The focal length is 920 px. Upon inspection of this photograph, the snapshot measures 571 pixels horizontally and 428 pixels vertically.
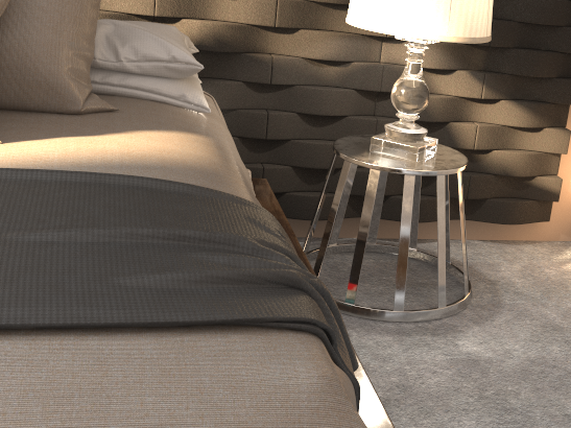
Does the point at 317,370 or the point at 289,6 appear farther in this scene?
the point at 289,6

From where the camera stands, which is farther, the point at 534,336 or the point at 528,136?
the point at 528,136

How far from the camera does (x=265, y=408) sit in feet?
4.21

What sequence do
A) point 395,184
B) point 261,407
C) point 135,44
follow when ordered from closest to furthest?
point 261,407, point 135,44, point 395,184

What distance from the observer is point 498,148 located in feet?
11.4

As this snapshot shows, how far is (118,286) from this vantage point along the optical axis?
1.45 m

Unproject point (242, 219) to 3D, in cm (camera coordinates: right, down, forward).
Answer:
(-8, 1, 185)

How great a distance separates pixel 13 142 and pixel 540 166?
6.97 ft

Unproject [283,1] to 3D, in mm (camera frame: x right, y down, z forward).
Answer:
(-6, -725, 3142)

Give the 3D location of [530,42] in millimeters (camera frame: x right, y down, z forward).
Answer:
(926, -651, 3376)

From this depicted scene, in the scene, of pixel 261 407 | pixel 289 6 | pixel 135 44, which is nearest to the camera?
pixel 261 407

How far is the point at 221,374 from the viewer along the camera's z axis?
51.9 inches

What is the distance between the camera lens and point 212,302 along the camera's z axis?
1448 millimetres

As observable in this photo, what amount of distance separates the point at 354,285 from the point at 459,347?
0.38 meters

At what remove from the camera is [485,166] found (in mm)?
3506

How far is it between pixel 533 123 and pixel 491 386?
131 centimetres

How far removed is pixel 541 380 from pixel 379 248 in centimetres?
101

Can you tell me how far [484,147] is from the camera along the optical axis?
3.45m

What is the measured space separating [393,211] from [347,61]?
0.61 meters

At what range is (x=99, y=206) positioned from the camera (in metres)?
1.74

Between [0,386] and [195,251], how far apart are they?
46cm

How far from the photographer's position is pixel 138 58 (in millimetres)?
2692
